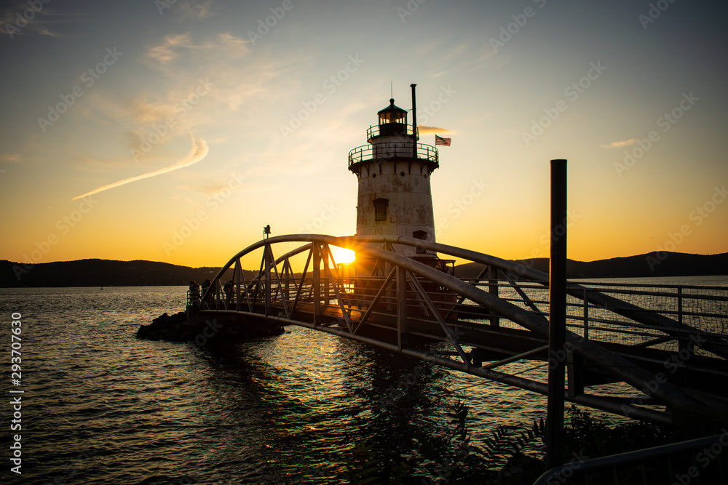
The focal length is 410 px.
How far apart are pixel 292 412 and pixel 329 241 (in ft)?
21.8

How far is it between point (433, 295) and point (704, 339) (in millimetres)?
16394

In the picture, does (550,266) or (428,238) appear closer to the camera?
(550,266)

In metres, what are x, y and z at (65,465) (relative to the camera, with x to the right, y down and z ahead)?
(-8.45, 6.30, 11.71)

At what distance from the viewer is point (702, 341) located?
6523 mm

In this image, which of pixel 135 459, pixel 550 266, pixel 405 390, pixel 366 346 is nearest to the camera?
pixel 550 266

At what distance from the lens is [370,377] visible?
67.4 ft

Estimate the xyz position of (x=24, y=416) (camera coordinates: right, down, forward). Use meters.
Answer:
(-12.85, 6.58, 15.66)

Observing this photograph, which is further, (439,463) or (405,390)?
(405,390)

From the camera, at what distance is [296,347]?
99.5 ft

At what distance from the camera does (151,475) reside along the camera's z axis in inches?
428

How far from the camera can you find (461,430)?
7.25m

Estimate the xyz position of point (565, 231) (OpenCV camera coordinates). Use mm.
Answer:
(1517, -82, 3119)

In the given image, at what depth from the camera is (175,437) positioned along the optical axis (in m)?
13.3

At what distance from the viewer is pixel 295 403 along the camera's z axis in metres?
16.5

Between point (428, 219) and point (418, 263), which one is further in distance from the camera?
point (428, 219)

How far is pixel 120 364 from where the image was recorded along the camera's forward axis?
982 inches

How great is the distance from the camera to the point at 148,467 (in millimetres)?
11344

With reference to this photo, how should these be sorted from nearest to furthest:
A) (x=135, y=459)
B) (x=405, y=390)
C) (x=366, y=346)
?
(x=135, y=459), (x=405, y=390), (x=366, y=346)

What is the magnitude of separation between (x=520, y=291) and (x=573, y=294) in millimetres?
2260

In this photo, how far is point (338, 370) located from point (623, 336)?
2406cm

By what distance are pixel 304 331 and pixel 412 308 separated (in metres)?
19.6

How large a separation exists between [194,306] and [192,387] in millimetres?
15746
